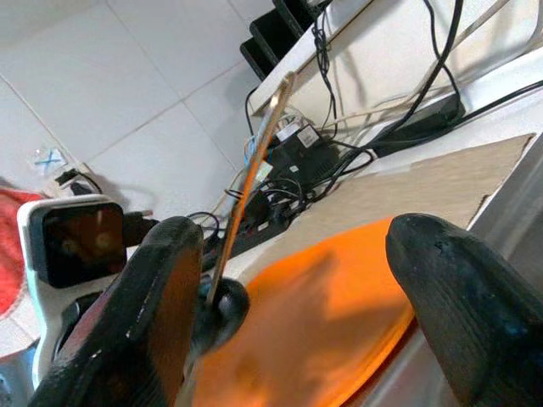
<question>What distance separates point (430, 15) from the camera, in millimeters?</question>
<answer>435</answer>
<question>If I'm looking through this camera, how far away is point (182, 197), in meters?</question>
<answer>0.853</answer>
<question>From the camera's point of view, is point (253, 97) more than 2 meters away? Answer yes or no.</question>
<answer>no</answer>
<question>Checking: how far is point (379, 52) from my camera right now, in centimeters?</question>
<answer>53.0</answer>
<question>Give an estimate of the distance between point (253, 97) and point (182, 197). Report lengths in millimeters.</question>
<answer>309</answer>
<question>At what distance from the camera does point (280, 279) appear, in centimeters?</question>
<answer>38.0</answer>
